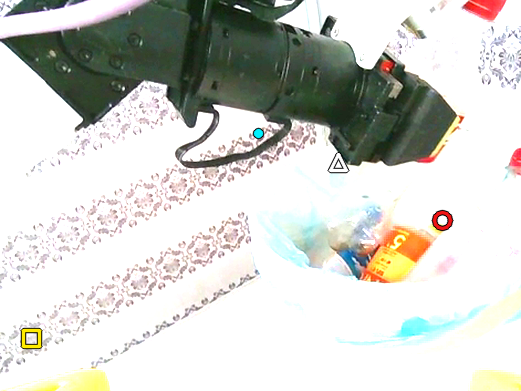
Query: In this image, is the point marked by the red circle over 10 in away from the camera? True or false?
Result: True
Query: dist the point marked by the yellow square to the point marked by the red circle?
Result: 24.5 in
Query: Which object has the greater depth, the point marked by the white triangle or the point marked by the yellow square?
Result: The point marked by the yellow square
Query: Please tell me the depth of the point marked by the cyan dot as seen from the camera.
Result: 30.0 in
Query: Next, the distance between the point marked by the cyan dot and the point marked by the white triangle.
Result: 12.5 in
